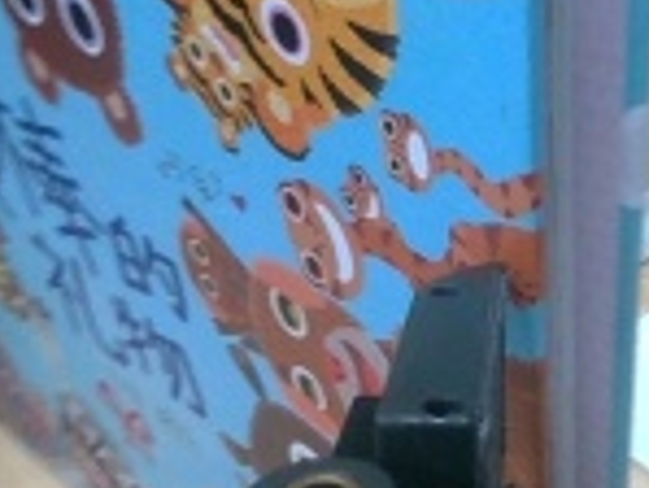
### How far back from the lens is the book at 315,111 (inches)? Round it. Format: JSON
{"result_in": 5}

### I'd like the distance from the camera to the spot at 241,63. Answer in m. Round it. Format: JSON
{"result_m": 0.15}

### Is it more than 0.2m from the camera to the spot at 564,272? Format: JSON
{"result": false}

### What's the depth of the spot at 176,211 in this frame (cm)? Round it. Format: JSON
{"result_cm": 19}

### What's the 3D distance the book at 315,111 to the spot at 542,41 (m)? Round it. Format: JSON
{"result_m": 0.04}

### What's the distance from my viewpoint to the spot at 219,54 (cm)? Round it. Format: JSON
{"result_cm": 15}

